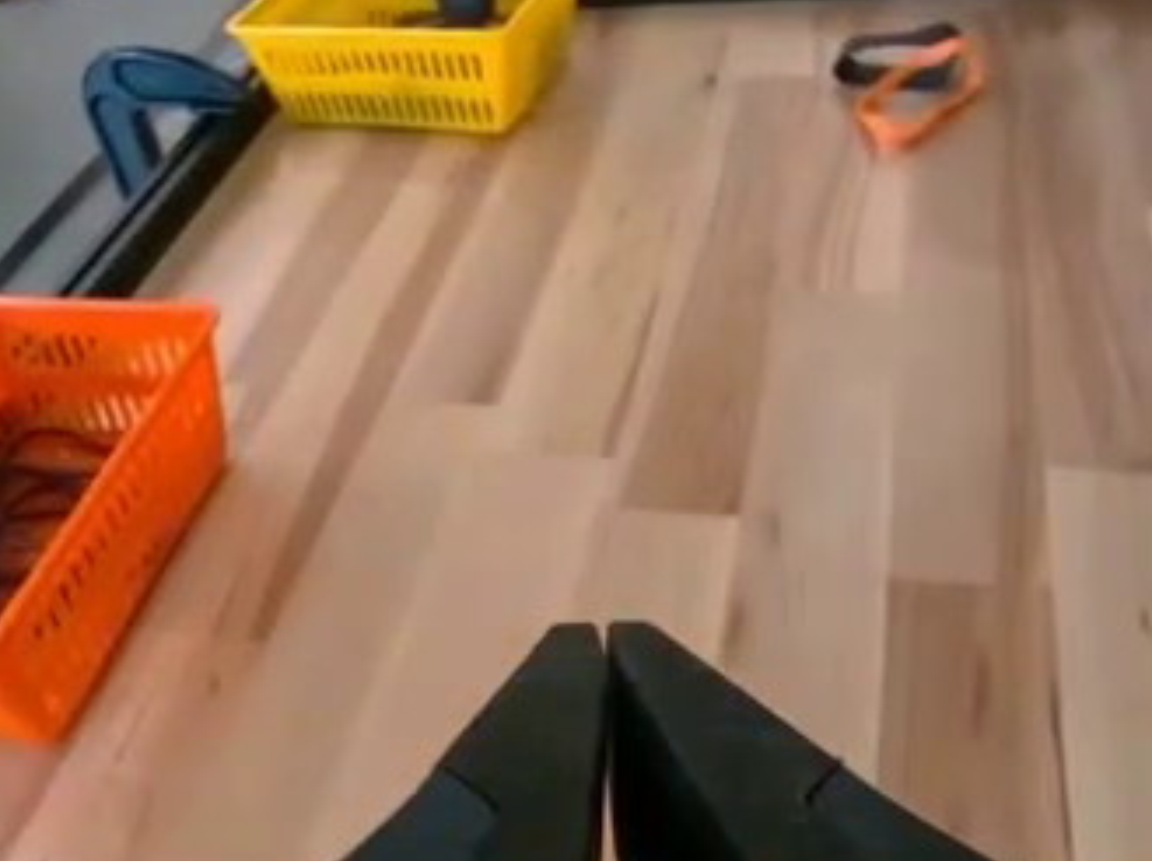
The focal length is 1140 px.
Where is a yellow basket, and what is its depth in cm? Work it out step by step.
Pixel: (355, 71)
Opposite edges: (232, 33), (568, 33)
Span in the image = 568 - 232 = 336 px
Actual span: about 16.4 cm
Distance from the camera = focal length * actual span / span in the image = 1140 * 16.4 / 336 = 55.6 cm
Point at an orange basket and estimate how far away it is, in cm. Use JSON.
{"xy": [54, 372], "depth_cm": 40.9}
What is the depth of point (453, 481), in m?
0.381
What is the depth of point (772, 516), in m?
0.347
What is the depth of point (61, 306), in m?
0.389
